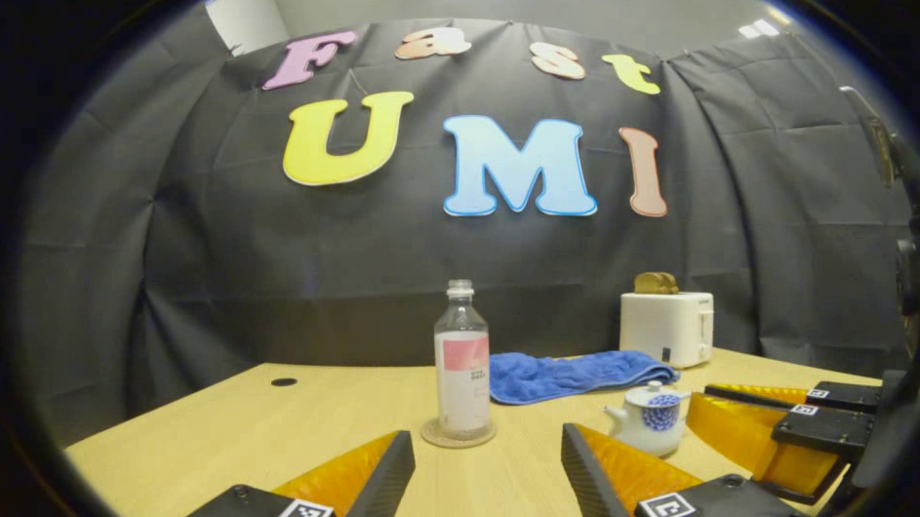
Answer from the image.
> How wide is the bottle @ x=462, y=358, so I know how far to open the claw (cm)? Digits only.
6.2
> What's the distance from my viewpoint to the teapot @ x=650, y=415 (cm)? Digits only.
25.2
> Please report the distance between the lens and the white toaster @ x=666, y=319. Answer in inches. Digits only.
22.1
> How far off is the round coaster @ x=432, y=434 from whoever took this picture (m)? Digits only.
0.374
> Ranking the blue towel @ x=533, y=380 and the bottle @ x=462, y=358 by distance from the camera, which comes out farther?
blue towel
